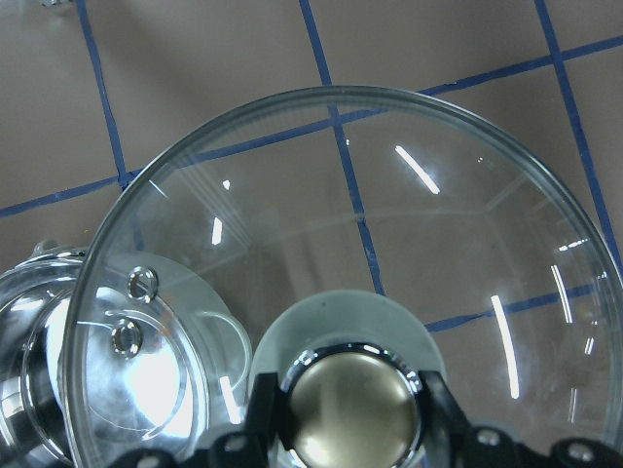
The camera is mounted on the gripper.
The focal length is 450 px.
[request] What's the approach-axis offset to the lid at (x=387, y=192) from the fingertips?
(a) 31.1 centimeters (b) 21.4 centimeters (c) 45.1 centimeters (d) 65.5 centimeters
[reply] a
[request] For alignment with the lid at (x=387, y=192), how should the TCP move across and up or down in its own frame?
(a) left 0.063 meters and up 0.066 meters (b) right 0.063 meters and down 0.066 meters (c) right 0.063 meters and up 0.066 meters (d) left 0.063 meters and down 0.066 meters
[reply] c
